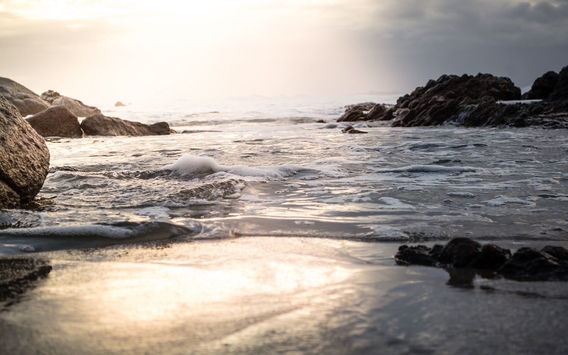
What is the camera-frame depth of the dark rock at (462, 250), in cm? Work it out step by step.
Edges: (441, 252), (480, 252)
Physical size across the view: about 18.4 cm
Size in pixels = 480 - 441 = 39 px
Focal length: about 420 px
Depth = focal length * physical size / size in pixels = 420 * 18.4 / 39 = 198.2 cm
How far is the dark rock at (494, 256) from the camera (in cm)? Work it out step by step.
Edges: (471, 265), (510, 251)
Physical size across the view: about 19.1 cm
Size in pixels = sqrt((510 - 471)^2 + (265 - 251)^2) = 41 px
Depth = focal length * physical size / size in pixels = 420 * 19.1 / 41 = 195.7 cm
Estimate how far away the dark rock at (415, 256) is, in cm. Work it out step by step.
Edges: (394, 255), (439, 255)
Physical size across the view: about 21.5 cm
Size in pixels = 439 - 394 = 45 px
Depth = focal length * physical size / size in pixels = 420 * 21.5 / 45 = 200.7 cm
